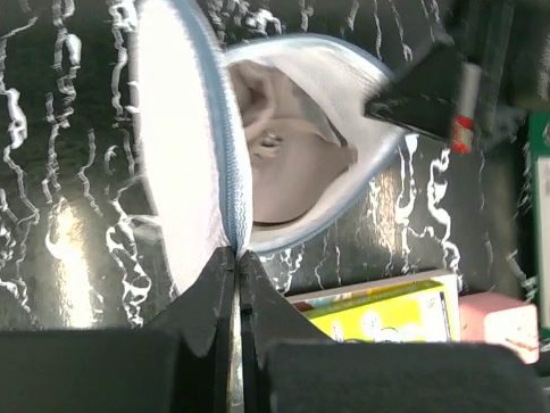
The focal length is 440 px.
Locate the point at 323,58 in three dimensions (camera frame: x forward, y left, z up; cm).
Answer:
(34.0, -3.6, 11.3)

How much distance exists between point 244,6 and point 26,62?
211 mm

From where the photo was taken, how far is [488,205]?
0.506m

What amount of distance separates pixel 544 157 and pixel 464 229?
0.111 metres

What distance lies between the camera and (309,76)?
362 millimetres

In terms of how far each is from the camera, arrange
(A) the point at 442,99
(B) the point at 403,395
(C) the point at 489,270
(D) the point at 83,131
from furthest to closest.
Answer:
(C) the point at 489,270
(D) the point at 83,131
(A) the point at 442,99
(B) the point at 403,395

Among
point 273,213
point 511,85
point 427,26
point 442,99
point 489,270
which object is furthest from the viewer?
point 489,270

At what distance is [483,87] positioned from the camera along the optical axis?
0.791 feet

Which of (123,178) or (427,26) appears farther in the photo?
(427,26)

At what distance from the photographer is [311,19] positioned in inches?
17.54

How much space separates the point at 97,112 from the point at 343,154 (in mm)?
228

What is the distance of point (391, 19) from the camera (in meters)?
0.466

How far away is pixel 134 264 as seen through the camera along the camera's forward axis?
418 mm

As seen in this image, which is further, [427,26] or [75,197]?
[427,26]

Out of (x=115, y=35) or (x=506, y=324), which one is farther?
(x=506, y=324)

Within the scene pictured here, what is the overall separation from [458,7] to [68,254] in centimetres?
36.7

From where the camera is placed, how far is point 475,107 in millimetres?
247

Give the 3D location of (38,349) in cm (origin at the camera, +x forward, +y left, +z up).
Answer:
(3.3, 1.8, -1.1)

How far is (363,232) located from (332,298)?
0.260 ft

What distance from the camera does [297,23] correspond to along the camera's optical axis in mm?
442

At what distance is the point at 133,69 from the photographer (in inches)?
16.02

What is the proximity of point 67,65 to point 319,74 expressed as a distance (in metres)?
0.230

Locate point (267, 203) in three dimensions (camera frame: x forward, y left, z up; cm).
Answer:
(36.5, 0.7, 0.3)
